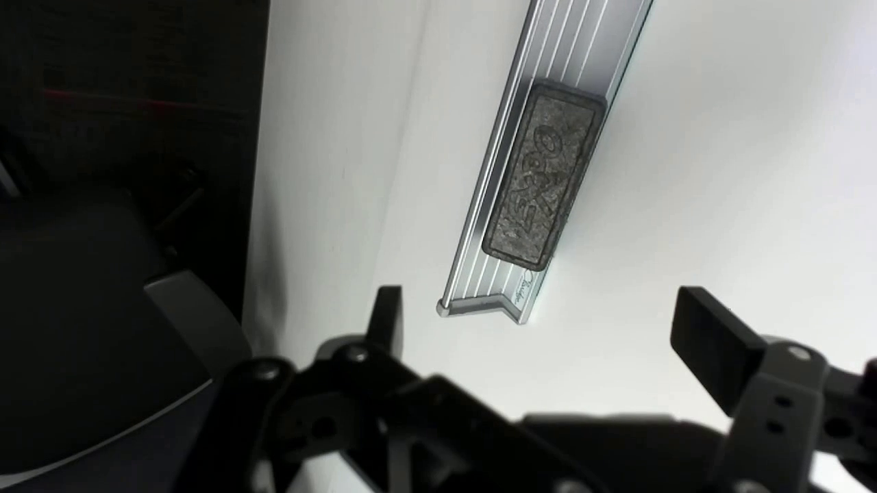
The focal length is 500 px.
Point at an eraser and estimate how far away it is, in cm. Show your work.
Location: (543, 179)
Opposite edges: (512, 263), (572, 88)
Apparent span = √((572 − 512)² + (263 − 88)²) = 185 px
Physical span ≈ 12.7 cm
Distance from the camera = focal length × physical span ÷ apparent span = 500 × 12.7 ÷ 185 = 34.3 cm
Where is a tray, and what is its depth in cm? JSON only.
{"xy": [479, 274], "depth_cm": 41.8}
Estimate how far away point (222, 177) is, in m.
1.453
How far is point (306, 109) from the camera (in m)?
1.031
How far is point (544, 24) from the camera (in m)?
0.336
